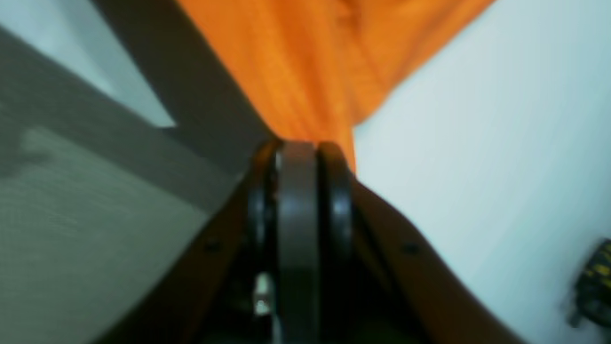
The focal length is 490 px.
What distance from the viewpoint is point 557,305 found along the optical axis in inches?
25.61

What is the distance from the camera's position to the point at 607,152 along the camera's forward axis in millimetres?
495

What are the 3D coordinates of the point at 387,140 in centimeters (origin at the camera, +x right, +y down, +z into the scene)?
(4.2, -1.6, 25.0)

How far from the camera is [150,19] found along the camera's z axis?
13.5cm

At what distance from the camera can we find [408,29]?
203 mm

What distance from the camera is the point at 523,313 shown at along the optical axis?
0.571 metres

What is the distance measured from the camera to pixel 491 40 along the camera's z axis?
27.2 centimetres

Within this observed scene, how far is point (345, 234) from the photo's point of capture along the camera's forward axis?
0.296 ft

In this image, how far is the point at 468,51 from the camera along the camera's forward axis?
0.262 metres

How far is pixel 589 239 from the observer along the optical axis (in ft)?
2.006
